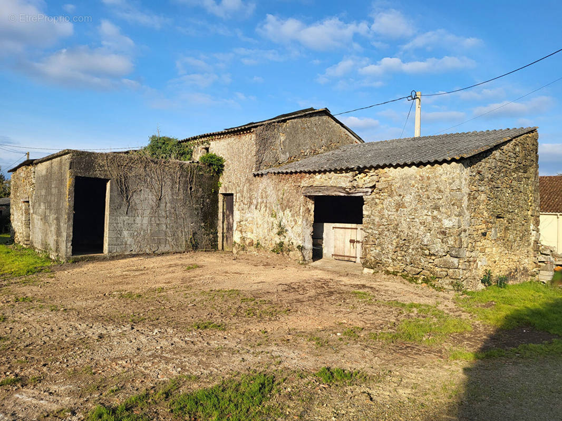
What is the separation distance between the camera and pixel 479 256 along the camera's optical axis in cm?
888

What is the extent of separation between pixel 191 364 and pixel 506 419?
3.19 meters

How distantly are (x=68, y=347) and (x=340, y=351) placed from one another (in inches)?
138

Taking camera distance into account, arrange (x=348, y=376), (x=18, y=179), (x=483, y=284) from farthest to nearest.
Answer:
(x=18, y=179) > (x=483, y=284) > (x=348, y=376)

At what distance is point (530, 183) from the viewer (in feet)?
35.7

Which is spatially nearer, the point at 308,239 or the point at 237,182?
the point at 308,239

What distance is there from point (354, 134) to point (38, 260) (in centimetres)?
1317

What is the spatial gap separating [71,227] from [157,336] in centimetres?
767

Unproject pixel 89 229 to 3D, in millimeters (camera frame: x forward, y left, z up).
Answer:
(17031, 8744, -856)

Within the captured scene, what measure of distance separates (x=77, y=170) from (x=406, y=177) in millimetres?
9547

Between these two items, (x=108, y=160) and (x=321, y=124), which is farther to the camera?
(x=321, y=124)

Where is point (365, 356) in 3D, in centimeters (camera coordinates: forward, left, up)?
(478, -108, -187)

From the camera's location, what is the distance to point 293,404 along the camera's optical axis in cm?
346

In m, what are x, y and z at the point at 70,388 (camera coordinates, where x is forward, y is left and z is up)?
(3.66, 2.07, -1.75)

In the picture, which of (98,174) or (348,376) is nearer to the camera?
(348,376)

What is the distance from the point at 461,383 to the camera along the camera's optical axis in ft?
13.3

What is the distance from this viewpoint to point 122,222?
40.0 feet

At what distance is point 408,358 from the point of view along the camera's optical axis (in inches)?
188

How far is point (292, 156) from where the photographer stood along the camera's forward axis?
14.1 m

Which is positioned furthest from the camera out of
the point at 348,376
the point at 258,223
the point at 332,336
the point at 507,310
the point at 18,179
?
the point at 18,179

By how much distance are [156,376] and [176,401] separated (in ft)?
2.21

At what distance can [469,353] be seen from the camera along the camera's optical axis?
196 inches

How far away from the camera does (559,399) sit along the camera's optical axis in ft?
12.2
